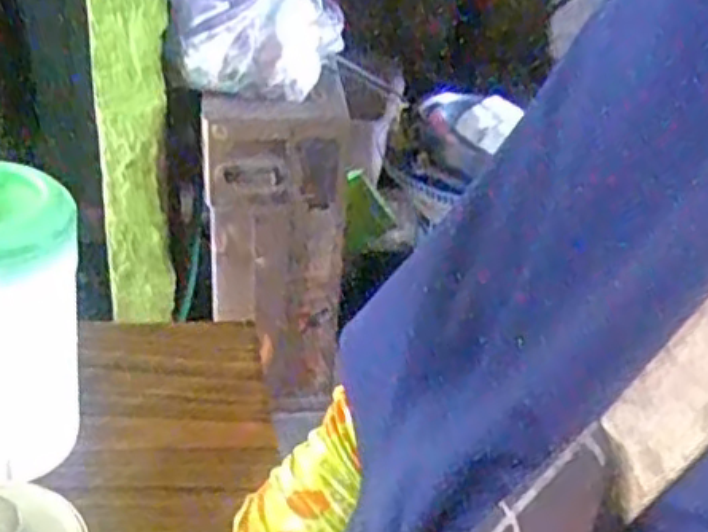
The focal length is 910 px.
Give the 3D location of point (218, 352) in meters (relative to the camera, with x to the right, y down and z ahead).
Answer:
(-0.149, 0.096, 0.989)

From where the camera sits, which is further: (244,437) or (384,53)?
(384,53)

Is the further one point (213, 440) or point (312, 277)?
point (312, 277)

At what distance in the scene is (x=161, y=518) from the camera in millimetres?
796

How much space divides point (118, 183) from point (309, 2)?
1.462 ft

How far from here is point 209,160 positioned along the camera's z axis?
1.433 metres

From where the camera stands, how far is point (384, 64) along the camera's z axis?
1656mm

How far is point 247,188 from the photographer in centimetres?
150.6

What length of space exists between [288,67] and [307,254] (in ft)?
1.169

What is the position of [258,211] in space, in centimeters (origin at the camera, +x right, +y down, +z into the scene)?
(-16.3, -9.3, 154.2)

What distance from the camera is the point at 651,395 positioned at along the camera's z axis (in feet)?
0.746

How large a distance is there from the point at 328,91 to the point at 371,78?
5.09 inches

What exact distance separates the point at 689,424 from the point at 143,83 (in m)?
1.356

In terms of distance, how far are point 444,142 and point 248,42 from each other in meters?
0.546

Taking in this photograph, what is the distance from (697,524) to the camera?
0.207 meters

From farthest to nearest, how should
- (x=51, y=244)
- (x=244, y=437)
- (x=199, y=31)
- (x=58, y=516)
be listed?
(x=199, y=31) → (x=244, y=437) → (x=51, y=244) → (x=58, y=516)

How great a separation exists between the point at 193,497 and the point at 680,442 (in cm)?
67.1

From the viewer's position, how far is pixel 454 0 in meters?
1.729

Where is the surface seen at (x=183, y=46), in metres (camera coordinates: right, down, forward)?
(-0.266, -0.340, 1.412)

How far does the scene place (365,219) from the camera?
171.5 cm

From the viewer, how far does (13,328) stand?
76.4cm

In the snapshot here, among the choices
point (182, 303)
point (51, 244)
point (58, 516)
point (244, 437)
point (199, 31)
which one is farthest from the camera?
point (182, 303)

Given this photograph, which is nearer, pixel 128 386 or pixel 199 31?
pixel 128 386
